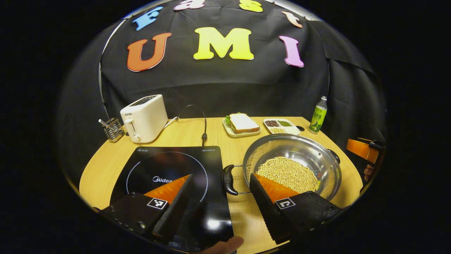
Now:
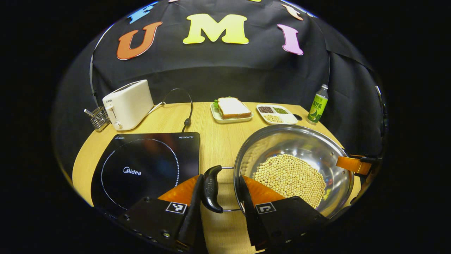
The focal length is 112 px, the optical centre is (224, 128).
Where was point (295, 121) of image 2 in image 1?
[298, 133]
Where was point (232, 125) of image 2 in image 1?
[244, 139]
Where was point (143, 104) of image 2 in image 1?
[160, 118]
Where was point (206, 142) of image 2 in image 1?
[223, 154]
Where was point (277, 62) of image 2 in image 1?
[280, 76]
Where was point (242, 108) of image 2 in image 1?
[252, 124]
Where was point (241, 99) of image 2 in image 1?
[249, 114]
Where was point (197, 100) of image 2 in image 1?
[209, 115]
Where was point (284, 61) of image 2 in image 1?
[286, 75]
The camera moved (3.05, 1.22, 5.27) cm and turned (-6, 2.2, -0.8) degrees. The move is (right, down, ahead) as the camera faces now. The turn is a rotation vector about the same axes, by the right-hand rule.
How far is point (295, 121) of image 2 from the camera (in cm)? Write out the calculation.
In image 1: (298, 133)
Lens distortion: too large to triangulate
Depth by eye ≈ 35.3 cm
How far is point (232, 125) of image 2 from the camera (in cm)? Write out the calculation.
In image 1: (244, 139)
Lens distortion: small
Without the rotation = (244, 139) rotated by (6, -2.2, 0.8) degrees = (239, 127)
Disparity in x = 239 - 232 = 7 px, too small to triangulate
Depth by eye ≈ 35.4 cm
